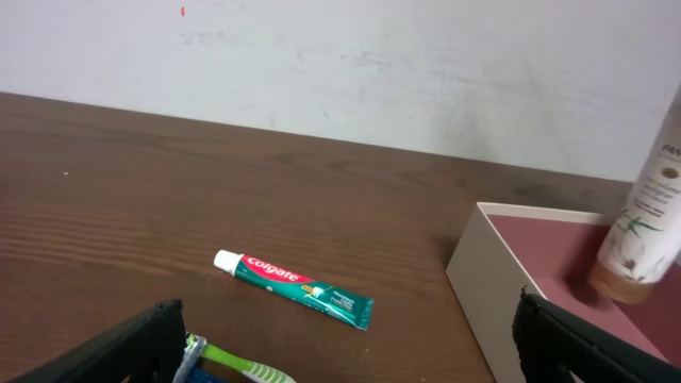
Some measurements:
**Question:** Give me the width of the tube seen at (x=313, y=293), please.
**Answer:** 2.2 centimeters

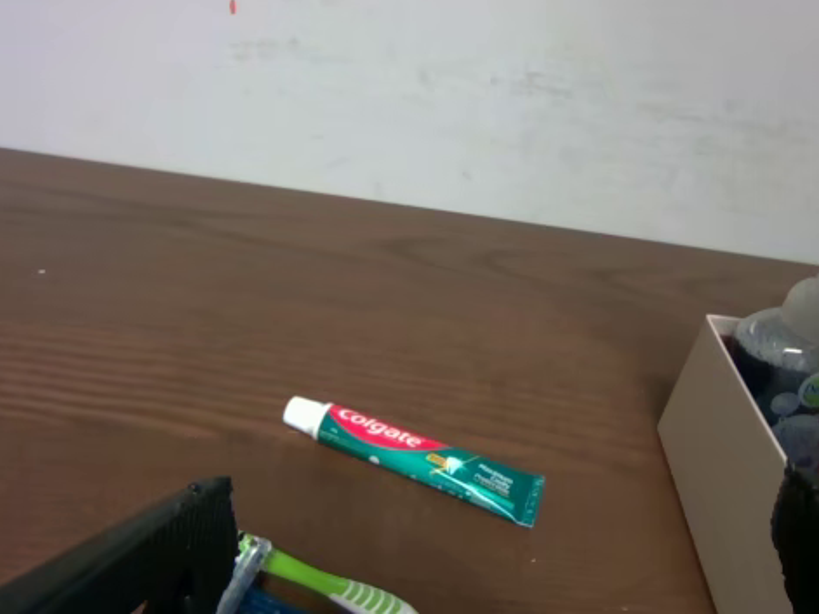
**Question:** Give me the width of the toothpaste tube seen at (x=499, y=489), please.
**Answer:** 2.1 centimeters

